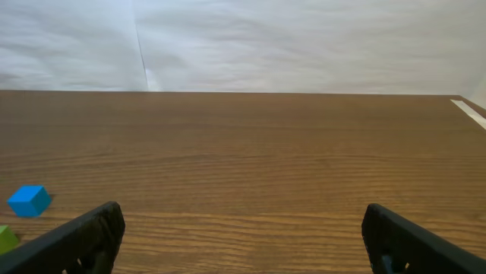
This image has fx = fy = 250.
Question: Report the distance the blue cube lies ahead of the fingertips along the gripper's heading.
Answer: 14.5cm

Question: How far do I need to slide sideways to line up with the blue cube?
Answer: 25.5cm to the left

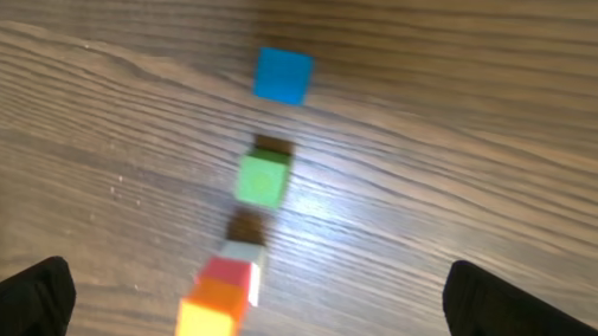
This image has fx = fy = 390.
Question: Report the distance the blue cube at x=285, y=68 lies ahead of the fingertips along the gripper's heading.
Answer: 13.2cm

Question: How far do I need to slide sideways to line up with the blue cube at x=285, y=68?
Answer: 1.3cm to the right

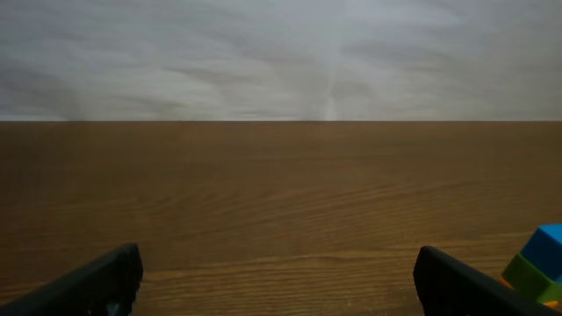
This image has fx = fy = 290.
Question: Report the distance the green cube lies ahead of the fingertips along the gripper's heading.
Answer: 9.3cm

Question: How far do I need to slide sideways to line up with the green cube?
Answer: 19.2cm to the right

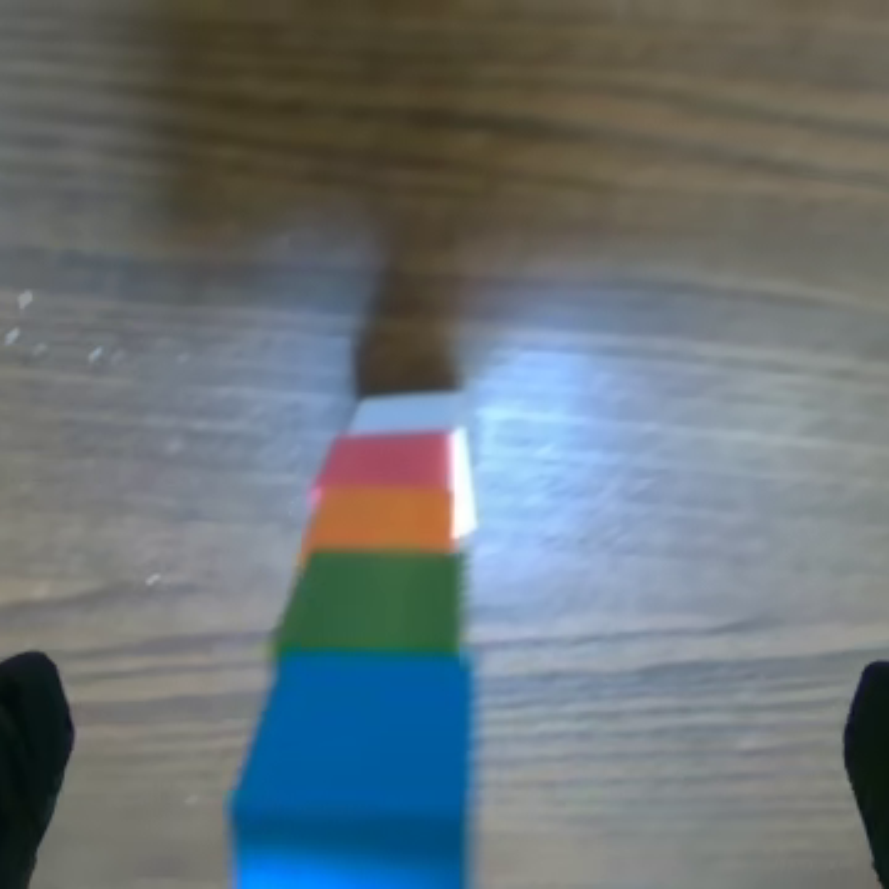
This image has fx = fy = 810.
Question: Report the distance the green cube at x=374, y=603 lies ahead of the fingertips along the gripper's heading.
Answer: 2.6cm

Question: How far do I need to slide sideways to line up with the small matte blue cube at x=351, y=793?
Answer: 1.3cm to the left

